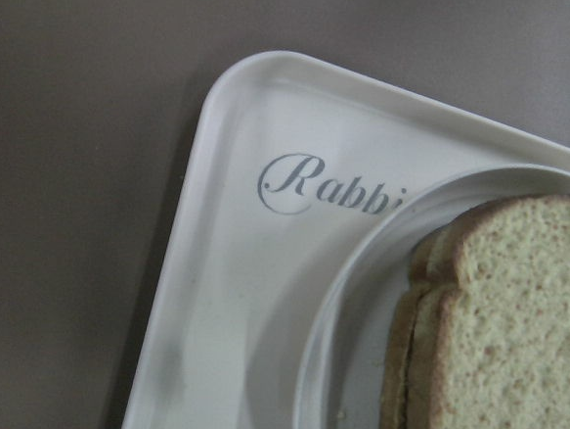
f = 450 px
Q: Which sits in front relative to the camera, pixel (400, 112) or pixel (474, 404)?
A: That would be pixel (474, 404).
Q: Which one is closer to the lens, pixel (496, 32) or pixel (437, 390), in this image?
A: Pixel (437, 390) sits closer.
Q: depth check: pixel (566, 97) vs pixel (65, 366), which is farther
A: Pixel (566, 97), it's more distant.
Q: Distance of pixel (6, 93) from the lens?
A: Estimated at 7.0 inches.
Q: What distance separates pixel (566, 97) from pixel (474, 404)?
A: Estimated: 7.6 inches.
